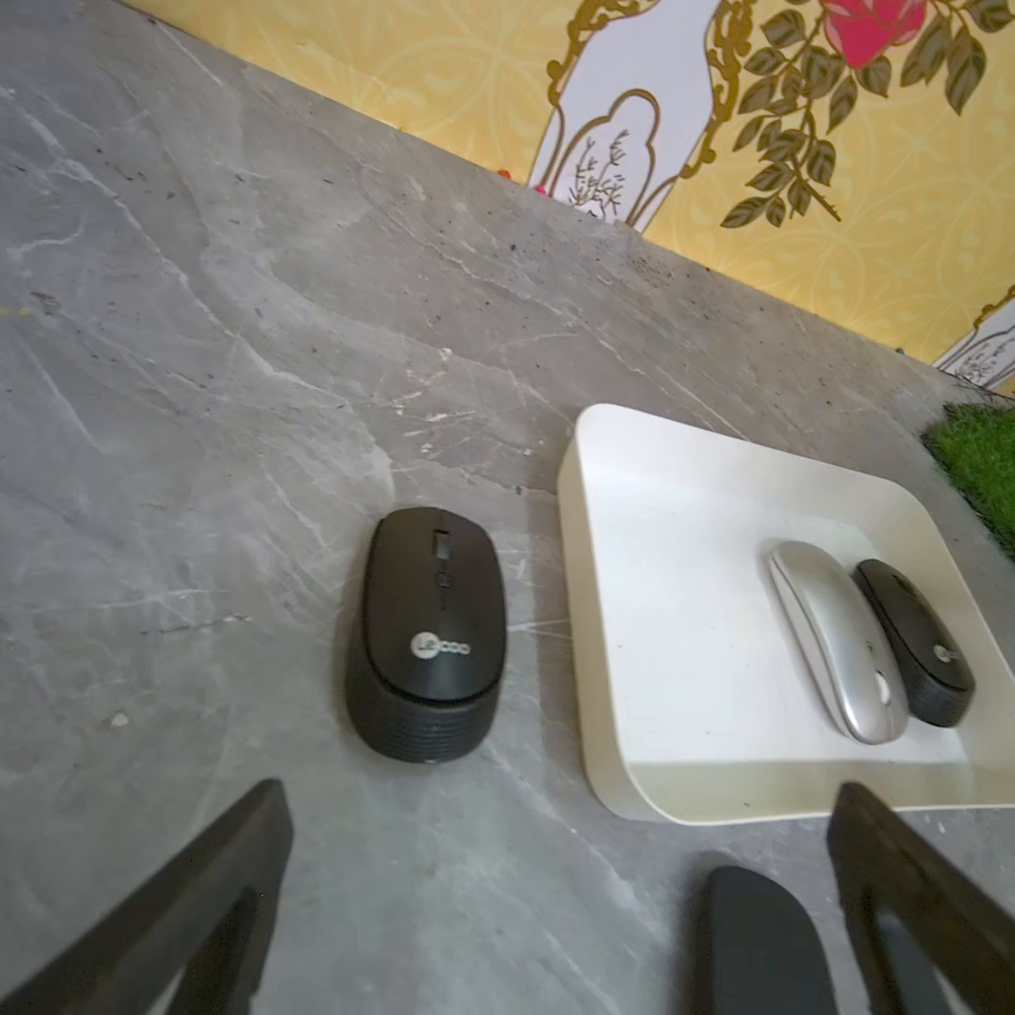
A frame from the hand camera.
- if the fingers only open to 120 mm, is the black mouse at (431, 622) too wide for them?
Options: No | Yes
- No
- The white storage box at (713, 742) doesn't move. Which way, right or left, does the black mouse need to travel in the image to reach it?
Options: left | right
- right
